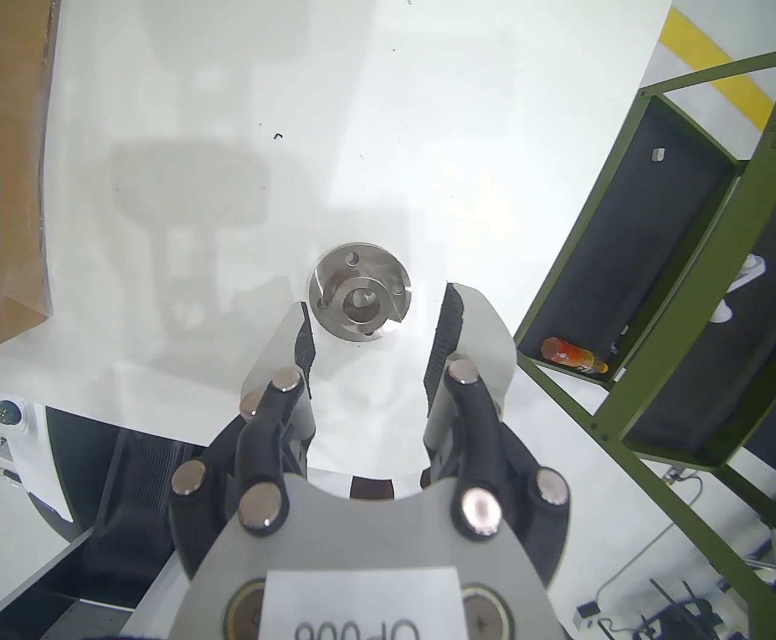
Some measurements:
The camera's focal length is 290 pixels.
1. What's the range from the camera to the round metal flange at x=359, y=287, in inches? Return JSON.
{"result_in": 6.1}
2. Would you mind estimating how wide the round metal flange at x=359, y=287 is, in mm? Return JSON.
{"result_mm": 55}
